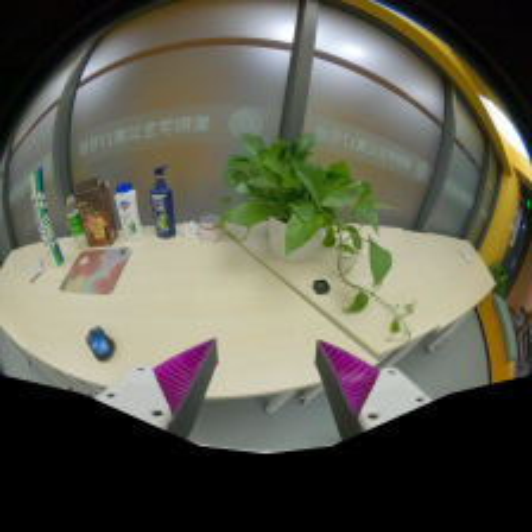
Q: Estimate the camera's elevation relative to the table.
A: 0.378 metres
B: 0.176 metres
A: A
